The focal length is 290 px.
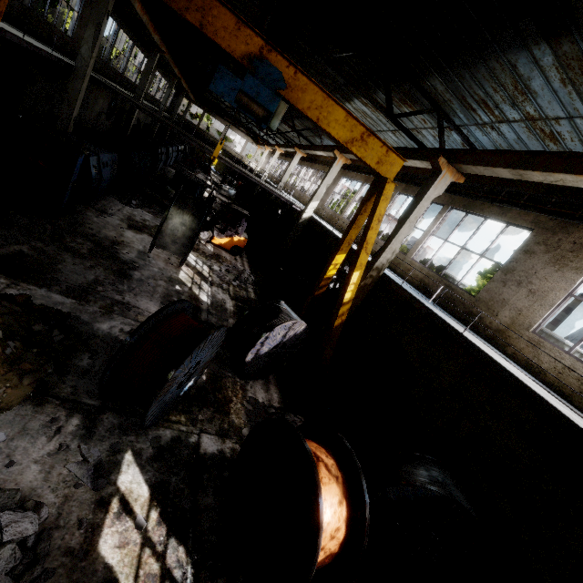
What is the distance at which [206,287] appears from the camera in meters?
11.1

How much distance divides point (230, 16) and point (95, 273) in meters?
6.98

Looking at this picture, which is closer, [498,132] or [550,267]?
[550,267]

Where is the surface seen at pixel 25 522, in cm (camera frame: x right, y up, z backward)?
(-295, -256, -323)

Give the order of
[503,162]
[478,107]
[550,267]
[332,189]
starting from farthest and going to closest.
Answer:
1. [332,189]
2. [478,107]
3. [550,267]
4. [503,162]

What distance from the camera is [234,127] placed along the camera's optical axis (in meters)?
51.4

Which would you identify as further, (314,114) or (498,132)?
(498,132)

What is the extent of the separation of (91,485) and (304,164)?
34046mm

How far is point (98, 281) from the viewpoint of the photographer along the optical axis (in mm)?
7781

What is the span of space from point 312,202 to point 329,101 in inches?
401

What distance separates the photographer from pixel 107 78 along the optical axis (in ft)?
73.9

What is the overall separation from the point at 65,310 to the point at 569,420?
31.9 ft

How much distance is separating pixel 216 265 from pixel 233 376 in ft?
23.6

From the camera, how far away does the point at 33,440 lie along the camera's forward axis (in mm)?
4047

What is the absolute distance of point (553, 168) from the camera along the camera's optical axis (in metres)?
6.07

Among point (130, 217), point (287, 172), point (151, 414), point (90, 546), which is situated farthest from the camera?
point (287, 172)

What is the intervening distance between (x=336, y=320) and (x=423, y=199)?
4641mm

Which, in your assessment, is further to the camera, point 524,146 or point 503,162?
point 524,146

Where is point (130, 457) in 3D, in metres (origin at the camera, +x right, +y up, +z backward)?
(-2.51, -2.59, -4.55)

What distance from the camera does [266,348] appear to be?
24.0 ft

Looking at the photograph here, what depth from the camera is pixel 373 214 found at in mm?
8422

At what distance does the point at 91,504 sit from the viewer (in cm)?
381

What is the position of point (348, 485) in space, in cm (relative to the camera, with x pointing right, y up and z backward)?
(79, -269, -404)
